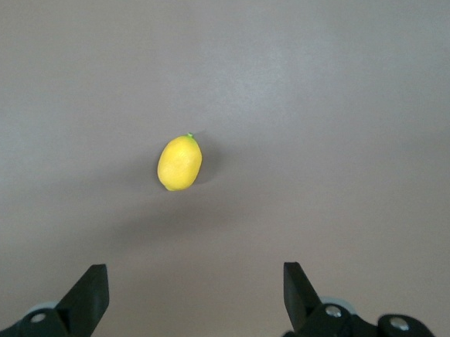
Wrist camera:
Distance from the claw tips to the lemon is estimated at 0.282 m.
